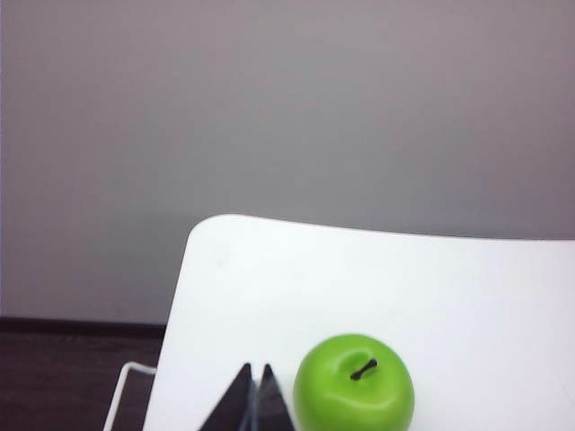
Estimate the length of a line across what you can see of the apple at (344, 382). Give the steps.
Physical size ≈ 7.6 cm
Edge pixels: (295, 382), (411, 382)
Size in pixels = 411 - 295 = 116 px
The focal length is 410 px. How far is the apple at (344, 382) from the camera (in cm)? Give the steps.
Depth = focal length * physical size / size in pixels = 410 * 7.6 / 116 = 26.9 cm
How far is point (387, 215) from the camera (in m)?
0.92
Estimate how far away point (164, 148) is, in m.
0.81
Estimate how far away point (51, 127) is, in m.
0.77
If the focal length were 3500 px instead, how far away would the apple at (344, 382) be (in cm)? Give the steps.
Depth = focal length * physical size / size in pixels = 3500 * 7.6 / 116 = 229.3 cm
